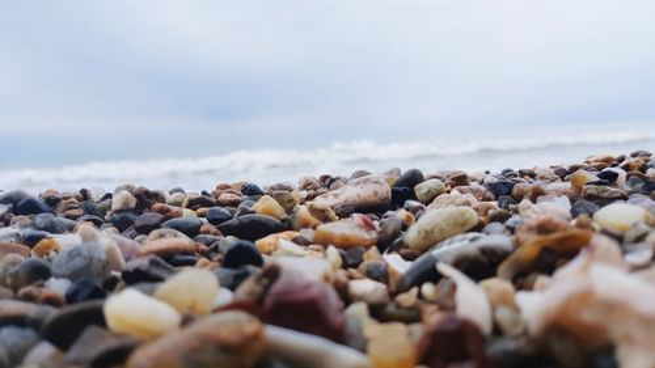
> How far is the smooth rounded stone at (460, 257) from where the picture was taken?
The depth is 32.5 centimetres.
> how far between the smooth rounded stone at (460, 257) and the surface at (317, 308)
Just about 6.6 centimetres.
> Would the surface at (374, 300) be more than 48 centimetres from the camera in this shot? (yes/no)
No.
> Compute the depth of the surface at (493, 261) in camera coordinates.
About 32.4 centimetres.
> quick q: the surface at (508, 304) under 10 centimetres from the cam? (yes/no)
No.
> Can you tell if the surface at (317, 308) is more than 40 centimetres away from the camera? (yes/no)
No.
> what is distance between the surface at (493, 261) and the surface at (508, 304)
It comes to 3.9 centimetres.
